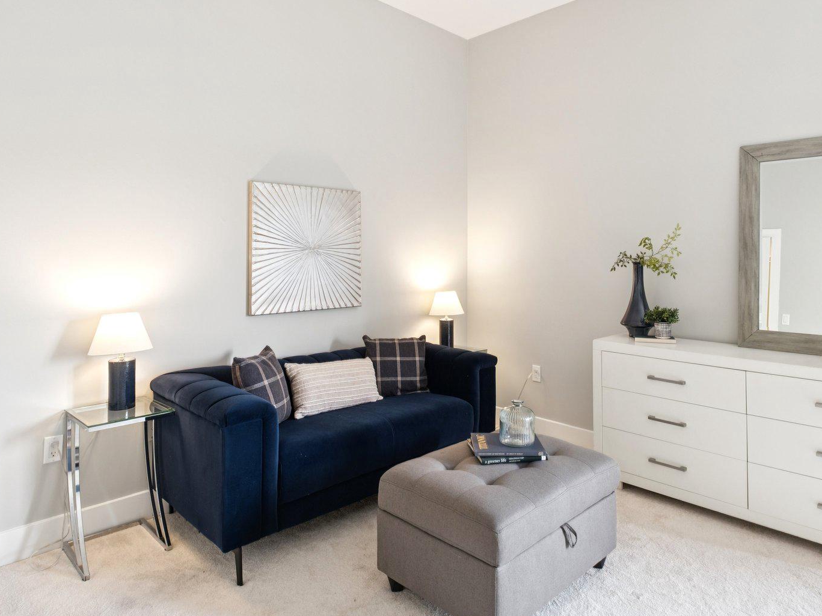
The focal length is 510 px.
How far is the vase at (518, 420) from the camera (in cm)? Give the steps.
Opposite edges: (517, 399), (517, 447)
True span ≈ 20.5 cm
Span in the image = 447 − 399 = 48 px
Depth = focal length × true span / span in the image = 510 × 20.5 / 48 = 217.8 cm
